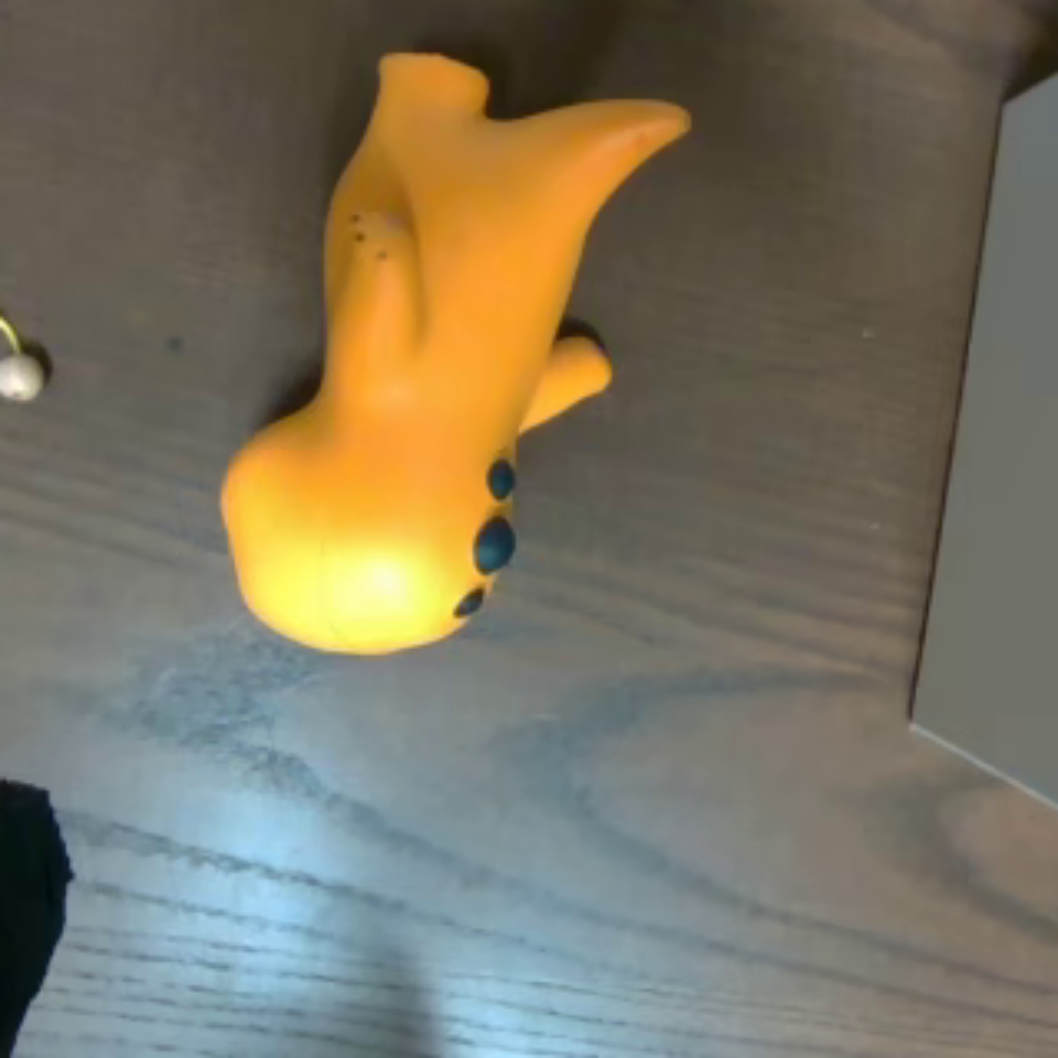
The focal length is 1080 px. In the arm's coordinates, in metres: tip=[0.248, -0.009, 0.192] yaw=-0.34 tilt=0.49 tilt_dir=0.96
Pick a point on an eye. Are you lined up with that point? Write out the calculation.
Eye: at (497, 540)
Spot straight below the gripper: (454, 622)
Offset right in the image ≈ 0.009 m
Offset up in the image ≈ 0.019 m
Image right, in the arm's axes = (cos(yaw), sin(yaw)) = (cos(-0.34), sin(-0.34)) = (0.943, -0.333)
Image up, in the arm's axes = (-sin(yaw), cos(yaw)) = (0.333, 0.943)
Move = offset right * image right + offset up * image up = 0.009 * (0.943, -0.333) + 0.019 * (0.333, 0.943) = (0.015, 0.015) m
Target = tip + move = (0.248, -0.009) + (0.015, 0.015) = (0.263, 0.006) m
Distance to move = sqrt(0.015^2 + 0.015^2) = 0.021 m
Lined up (within 0.02 m)? 0.021 >= 0.02, so no
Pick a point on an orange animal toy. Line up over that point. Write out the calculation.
Orange animal toy: at (371, 481)
Spot straight below the gripper: (454, 622)
Offset right in the image ≈ -0.019 m
Offset up in the image ≈ 0.032 m
Image right, in the arm's axes = (cos(yaw), sin(yaw)) = (cos(-0.34), sin(-0.34)) = (0.943, -0.333)
Image up, in the arm's axes = (-sin(yaw), cos(yaw)) = (0.333, 0.943)
Move = offset right * image right + offset up * image up = -0.019 * (0.943, -0.333) + 0.032 * (0.333, 0.943) = (-0.007, 0.037) m
Target = tip + move = (0.248, -0.009) + (-0.007, 0.037) = (0.241, 0.028) m
Distance to move = sqrt((-0.007)^2 + 0.037^2) = 0.038 m
Lined up before moving (within 0.02 m)? 0.038 >= 0.02, so no
